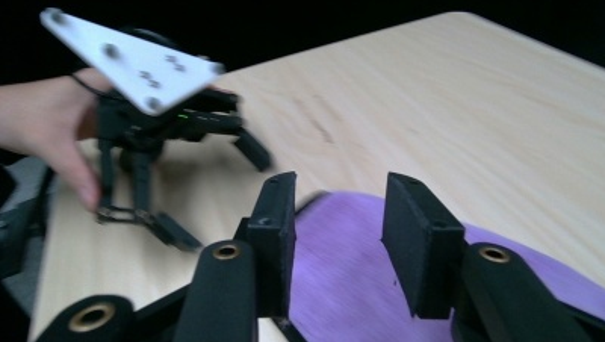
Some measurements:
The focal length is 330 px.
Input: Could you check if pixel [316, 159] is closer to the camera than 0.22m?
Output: no
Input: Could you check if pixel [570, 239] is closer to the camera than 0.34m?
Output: yes
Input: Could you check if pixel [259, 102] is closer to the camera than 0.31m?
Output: no
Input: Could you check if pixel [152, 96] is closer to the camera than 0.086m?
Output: no
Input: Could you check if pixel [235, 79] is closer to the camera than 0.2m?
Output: no
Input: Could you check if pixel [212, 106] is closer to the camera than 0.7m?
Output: yes
